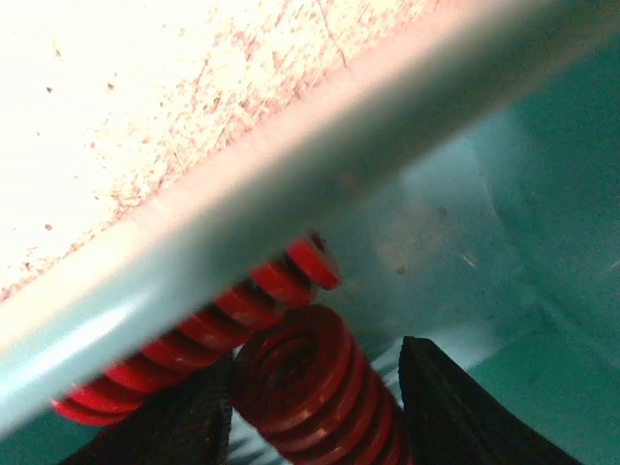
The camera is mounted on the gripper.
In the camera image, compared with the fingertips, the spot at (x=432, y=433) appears lower.
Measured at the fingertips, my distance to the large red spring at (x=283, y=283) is 1.4 in.
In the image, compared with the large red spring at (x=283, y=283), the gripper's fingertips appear lower.
